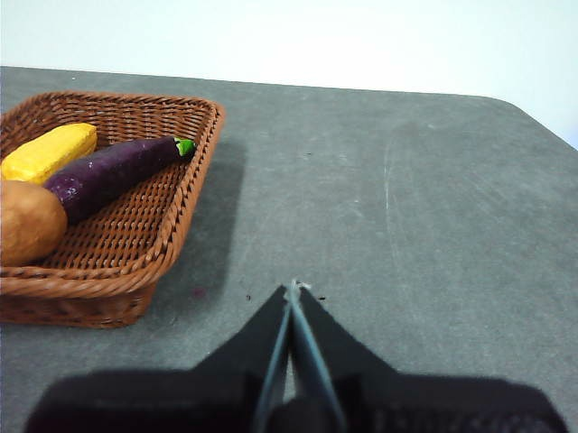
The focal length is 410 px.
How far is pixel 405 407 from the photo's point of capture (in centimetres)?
5.3

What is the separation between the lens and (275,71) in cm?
69.5

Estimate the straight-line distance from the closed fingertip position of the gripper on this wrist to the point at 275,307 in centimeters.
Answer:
2.6

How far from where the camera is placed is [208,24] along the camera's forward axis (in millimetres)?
650

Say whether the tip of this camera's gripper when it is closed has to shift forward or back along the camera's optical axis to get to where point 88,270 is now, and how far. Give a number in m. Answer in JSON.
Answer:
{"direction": "forward", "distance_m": 0.075}

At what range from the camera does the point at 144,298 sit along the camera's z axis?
249 mm

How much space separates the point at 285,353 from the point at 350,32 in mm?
653

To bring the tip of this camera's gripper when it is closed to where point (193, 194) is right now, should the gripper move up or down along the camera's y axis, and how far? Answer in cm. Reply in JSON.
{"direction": "up", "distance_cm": 4.0}

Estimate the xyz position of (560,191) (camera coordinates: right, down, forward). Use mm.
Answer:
(294, -26, 455)

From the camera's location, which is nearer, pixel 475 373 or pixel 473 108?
pixel 475 373

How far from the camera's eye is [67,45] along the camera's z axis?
0.662 metres

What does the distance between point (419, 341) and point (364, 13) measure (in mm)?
553

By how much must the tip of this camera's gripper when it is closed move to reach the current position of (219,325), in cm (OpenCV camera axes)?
(-5.0, 4.6, 13.2)

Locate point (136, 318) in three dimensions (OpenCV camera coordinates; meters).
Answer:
(-0.102, 0.067, 0.262)

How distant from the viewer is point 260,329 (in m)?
0.096

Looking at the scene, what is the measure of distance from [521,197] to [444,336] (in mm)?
240

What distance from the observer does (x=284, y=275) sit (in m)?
0.309

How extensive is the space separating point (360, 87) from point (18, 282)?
63.0 centimetres

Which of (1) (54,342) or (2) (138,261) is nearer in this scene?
(2) (138,261)

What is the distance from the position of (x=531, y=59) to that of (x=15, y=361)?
800mm

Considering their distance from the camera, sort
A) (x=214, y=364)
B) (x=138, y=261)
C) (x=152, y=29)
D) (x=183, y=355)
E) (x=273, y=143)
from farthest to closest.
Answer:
(x=152, y=29) → (x=273, y=143) → (x=183, y=355) → (x=138, y=261) → (x=214, y=364)

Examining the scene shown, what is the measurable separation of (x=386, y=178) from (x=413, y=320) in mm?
206

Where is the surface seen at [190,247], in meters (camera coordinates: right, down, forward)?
(-0.085, 0.026, 0.326)

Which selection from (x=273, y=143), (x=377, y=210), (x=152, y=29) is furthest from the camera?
(x=152, y=29)

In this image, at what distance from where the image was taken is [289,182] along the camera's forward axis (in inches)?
16.82

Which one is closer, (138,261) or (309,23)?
(138,261)

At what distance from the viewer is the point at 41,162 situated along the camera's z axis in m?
0.316
